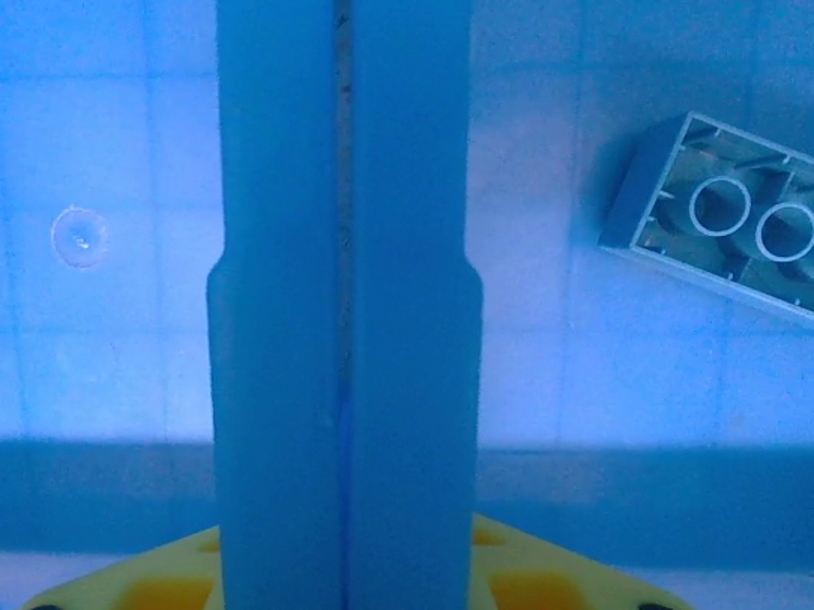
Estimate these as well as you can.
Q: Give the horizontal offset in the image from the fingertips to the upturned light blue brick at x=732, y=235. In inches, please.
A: right: 3.5 inches
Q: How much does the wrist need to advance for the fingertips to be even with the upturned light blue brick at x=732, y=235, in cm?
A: approx. 6.1 centimeters
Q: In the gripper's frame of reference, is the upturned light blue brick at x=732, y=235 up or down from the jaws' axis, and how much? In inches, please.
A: up: 1.2 inches
